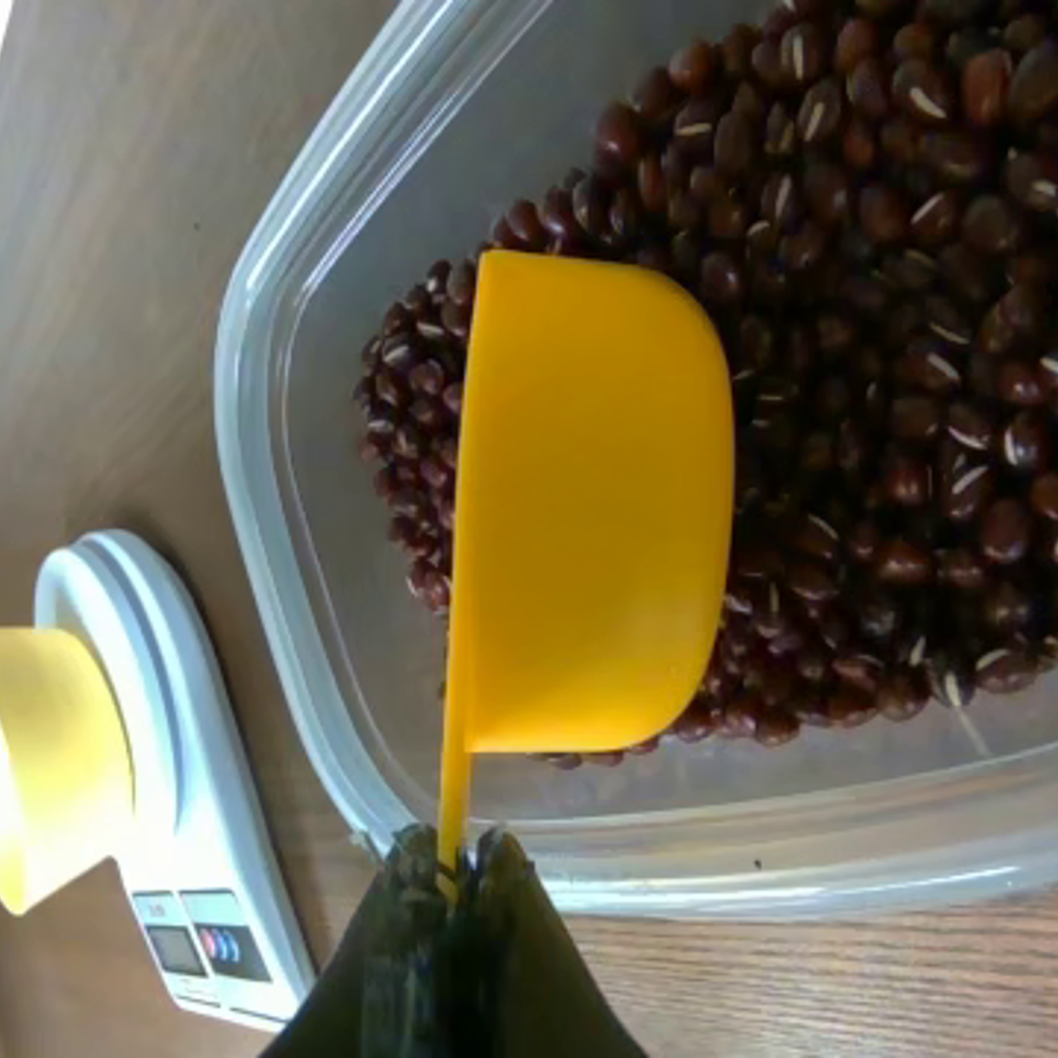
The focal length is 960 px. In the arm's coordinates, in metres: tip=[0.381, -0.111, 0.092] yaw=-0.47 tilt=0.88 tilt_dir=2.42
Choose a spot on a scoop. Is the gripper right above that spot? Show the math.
Scoop: pixel (592, 501)
Where the gripper would land: (800, 713)
Error right in the picture: about -0.003 m
Error up in the picture: about 0.035 m
Picture right, in the arm's axes = (cos(yaw), sin(yaw)) = (cos(-0.47), sin(-0.47)) = (0.892, -0.453)
Picture up, in the arm's axes = (-sin(yaw), cos(yaw)) = (0.453, 0.892)
Move = error right * picture right + error up * picture up = -0.003 * (0.892, -0.453) + 0.035 * (0.453, 0.892) = (0.013, 0.033) m
Goal = tip + move = (0.381, -0.111) + (0.013, 0.033) = (0.394, -0.078) m
Length of the move = sqrt(0.013^2 + 0.033^2) = 0.035 m
Lined up (within 0.02 m)? 0.035 >= 0.02, so no
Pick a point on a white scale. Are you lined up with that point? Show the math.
White scale: pixel (216, 915)
Where the gripper would land: (800, 713)
Error right in the picture: about -0.258 m
Error up in the picture: about -0.185 m
Picture right, in the arm's axes = (cos(yaw), sin(yaw)) = (cos(-0.47), sin(-0.47)) = (0.892, -0.453)
Picture up, in the arm's axes = (-sin(yaw), cos(yaw)) = (0.453, 0.892)
Move = error right * picture right + error up * picture up = -0.258 * (0.892, -0.453) + (-0.185) * (0.453, 0.892) = (-0.314, -0.048) m
Goal = tip + move = (0.381, -0.111) + (-0.314, -0.048) = (0.067, -0.159) m
Length of the move = sqrt((-0.314)^2 + (-0.048)^2) = 0.318 m
Lined up (within 0.02 m)? 0.318 >= 0.02, so no
